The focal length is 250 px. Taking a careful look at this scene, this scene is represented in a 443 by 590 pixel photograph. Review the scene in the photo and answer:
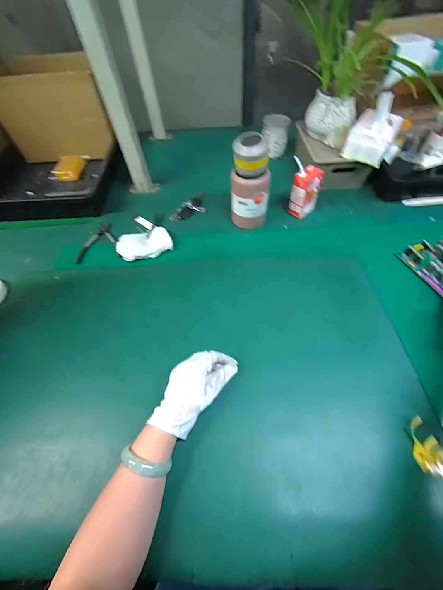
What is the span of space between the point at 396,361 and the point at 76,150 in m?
1.339

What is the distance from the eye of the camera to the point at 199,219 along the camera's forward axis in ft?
2.241

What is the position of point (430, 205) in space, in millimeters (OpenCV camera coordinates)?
(554, -237, 659)

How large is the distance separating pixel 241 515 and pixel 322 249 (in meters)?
0.533

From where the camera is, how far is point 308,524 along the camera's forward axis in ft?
1.071

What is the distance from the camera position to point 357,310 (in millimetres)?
501

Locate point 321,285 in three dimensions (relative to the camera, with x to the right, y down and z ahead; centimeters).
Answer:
(22.2, -2.2, 55.2)

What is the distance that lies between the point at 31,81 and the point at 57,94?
103 mm

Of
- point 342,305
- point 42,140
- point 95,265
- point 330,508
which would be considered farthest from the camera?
point 42,140

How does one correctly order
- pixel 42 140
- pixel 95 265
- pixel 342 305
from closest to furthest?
pixel 342 305 → pixel 95 265 → pixel 42 140

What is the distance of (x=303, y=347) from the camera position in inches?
19.31

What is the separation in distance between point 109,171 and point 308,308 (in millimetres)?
652

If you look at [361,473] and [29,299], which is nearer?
[361,473]

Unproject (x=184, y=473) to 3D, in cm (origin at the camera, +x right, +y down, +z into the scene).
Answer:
(-5.3, 25.8, 35.8)

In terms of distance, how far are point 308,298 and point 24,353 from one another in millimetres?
587

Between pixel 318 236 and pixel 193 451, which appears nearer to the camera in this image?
pixel 193 451

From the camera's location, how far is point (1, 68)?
0.816m

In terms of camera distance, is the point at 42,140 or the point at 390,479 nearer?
the point at 390,479

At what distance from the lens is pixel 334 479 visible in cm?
35.5

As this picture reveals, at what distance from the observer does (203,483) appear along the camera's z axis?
1.165 ft

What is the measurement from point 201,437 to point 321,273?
1.370 ft

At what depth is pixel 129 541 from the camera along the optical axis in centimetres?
30.2

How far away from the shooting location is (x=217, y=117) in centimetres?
99.9
